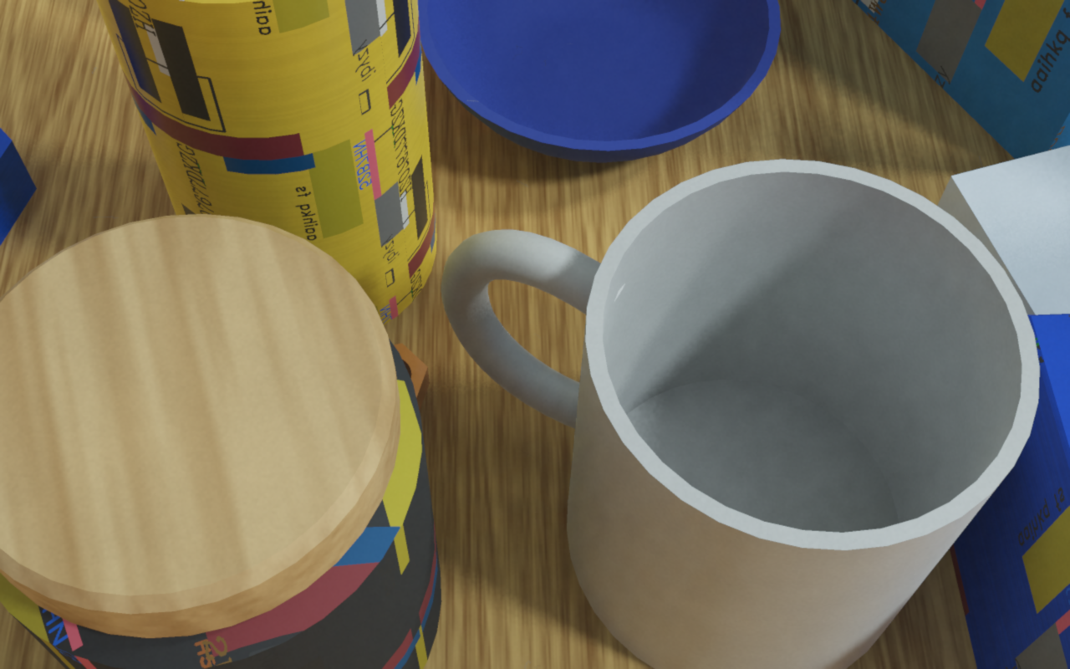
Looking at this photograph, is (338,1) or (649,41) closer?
(338,1)

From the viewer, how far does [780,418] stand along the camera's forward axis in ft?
1.014

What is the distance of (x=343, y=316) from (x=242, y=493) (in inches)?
1.32

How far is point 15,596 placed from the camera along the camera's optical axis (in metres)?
0.201

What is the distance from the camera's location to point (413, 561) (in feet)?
0.751

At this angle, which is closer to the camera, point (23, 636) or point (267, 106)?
point (267, 106)

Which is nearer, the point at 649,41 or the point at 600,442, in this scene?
the point at 600,442

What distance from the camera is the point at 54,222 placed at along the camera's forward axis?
13.38 inches

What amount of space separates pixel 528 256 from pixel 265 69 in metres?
0.059

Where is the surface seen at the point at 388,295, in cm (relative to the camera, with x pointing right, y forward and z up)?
(-3.5, 31.0, 0.9)

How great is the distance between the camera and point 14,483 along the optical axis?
0.628 feet

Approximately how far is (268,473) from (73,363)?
0.123 feet

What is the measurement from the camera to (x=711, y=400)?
311mm

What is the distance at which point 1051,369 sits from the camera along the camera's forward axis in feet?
0.799

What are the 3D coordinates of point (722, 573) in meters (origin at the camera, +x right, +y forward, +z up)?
(0.033, 0.224, -0.041)

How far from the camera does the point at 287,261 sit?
21.3 cm

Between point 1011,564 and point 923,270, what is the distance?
0.208 feet
